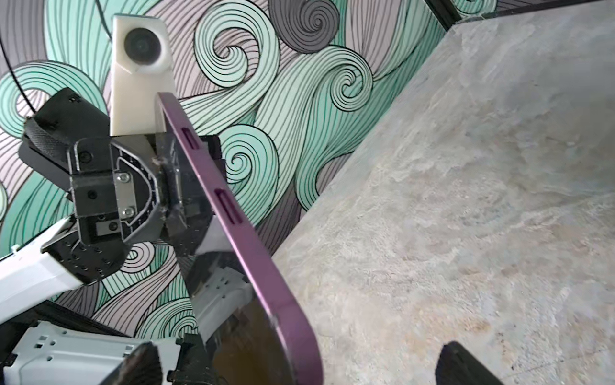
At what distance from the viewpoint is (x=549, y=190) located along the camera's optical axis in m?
0.37

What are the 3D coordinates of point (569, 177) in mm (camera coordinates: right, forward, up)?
(281, 358, 16)

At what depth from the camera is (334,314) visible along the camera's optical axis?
1.662 feet

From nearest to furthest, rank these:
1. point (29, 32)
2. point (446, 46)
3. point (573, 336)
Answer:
point (573, 336)
point (29, 32)
point (446, 46)

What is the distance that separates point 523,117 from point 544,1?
0.865ft

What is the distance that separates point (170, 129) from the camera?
5.31 inches

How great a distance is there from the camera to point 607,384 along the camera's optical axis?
258 mm

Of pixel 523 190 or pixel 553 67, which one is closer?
pixel 523 190

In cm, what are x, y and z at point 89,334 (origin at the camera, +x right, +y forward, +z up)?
(-30.3, 44.7, -18.3)

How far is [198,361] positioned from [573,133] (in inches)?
21.39

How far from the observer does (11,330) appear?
39.5 cm

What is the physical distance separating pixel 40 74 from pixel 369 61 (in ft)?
2.15

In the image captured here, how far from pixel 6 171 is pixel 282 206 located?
552mm

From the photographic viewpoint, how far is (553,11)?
0.50 m

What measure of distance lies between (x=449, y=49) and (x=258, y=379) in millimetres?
734

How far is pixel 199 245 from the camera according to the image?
0.12 m

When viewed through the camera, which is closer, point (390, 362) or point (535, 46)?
point (390, 362)

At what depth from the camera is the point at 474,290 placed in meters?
0.37

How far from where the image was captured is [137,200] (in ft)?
0.67

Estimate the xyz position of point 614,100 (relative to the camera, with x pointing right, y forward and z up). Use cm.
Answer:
(33.8, 36.4, 9.6)

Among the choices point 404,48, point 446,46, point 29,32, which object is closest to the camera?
point 29,32

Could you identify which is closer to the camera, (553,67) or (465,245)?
(465,245)

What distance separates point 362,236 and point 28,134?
1.499 feet
